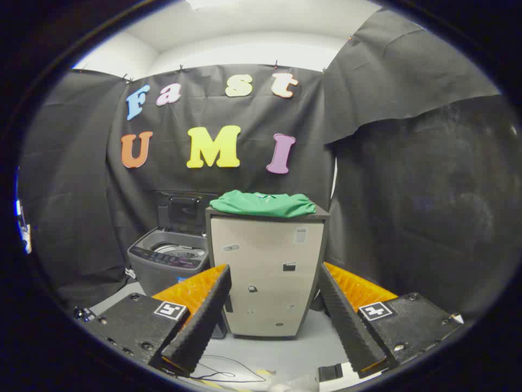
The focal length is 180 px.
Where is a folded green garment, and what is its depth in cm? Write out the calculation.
Position in the image: (263, 203)
Endpoints: (210, 201), (317, 207)
Span in the image = √((317 − 210)² + (207 − 201)²) = 107 px
Real span ≈ 35.0 cm
Depth = focal length × real span / span in the image = 180 × 35.0 / 107 = 58.9 cm
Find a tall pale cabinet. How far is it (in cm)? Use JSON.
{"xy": [265, 273], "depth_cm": 55.7}
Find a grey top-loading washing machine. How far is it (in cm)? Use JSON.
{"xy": [168, 260], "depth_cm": 56.1}
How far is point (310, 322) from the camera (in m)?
0.888
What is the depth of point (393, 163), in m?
0.582
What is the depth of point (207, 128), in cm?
100.7
